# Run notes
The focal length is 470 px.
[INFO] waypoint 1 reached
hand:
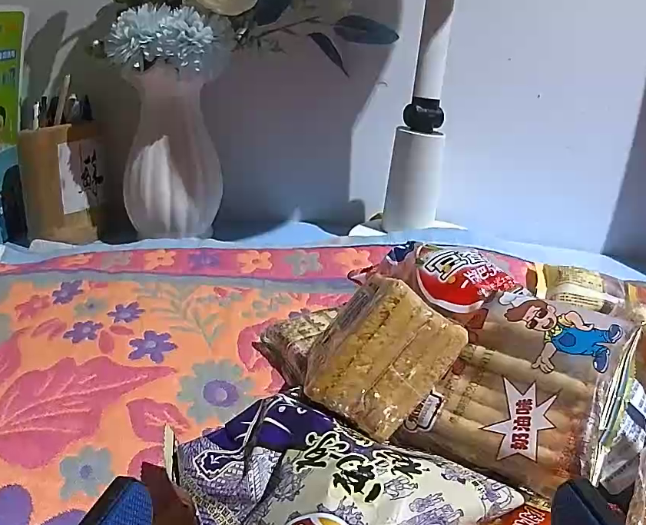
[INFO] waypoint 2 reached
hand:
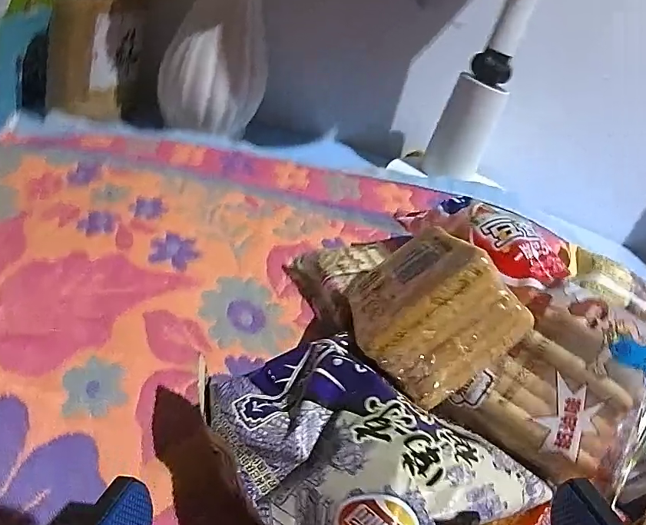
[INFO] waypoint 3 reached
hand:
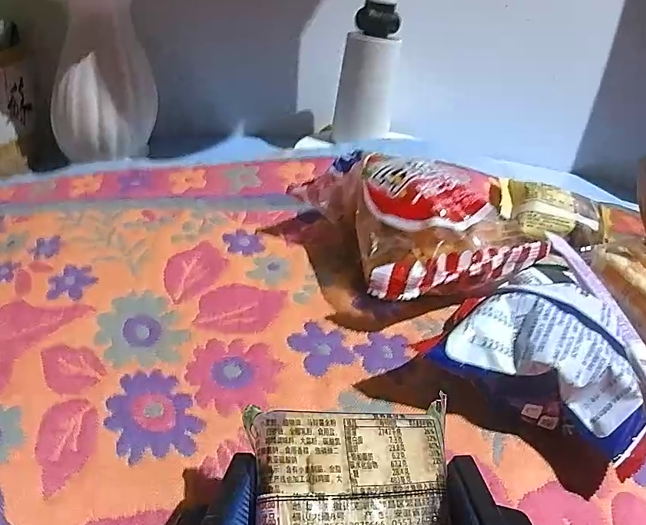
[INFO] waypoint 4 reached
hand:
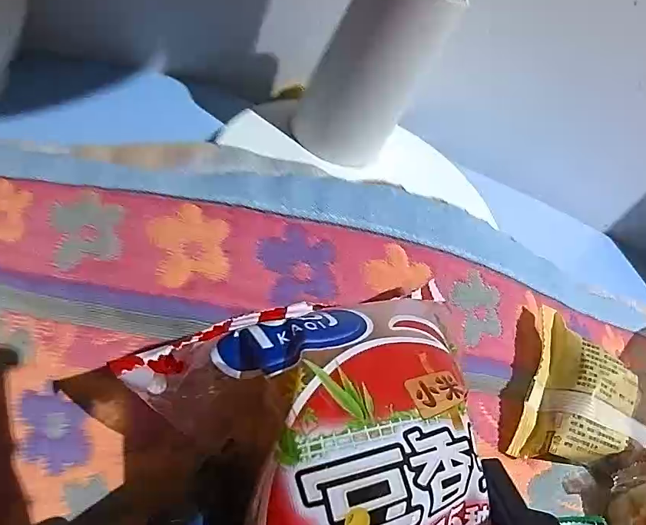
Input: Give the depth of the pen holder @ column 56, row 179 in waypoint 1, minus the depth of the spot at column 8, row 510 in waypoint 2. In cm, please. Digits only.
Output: 28.1
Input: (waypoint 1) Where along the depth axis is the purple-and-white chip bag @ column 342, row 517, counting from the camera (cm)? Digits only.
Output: 11.0
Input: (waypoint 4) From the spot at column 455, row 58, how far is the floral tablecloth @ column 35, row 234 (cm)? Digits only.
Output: 23.8
